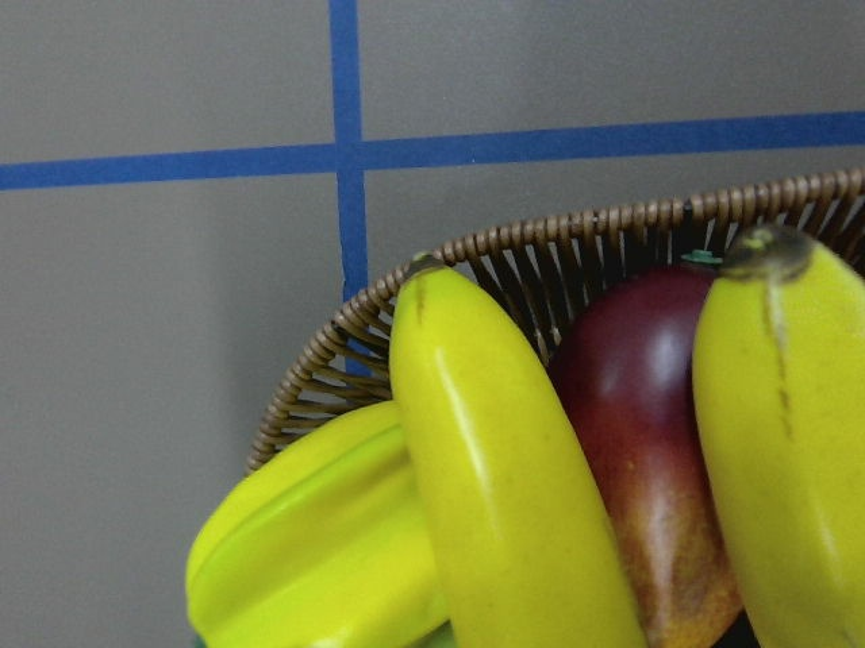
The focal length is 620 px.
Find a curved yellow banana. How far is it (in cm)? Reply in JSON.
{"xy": [521, 532], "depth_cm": 11.7}
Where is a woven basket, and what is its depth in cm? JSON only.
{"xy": [545, 269], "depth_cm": 18.1}
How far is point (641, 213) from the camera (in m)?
0.16
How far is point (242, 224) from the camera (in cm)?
23.0
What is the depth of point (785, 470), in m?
0.11
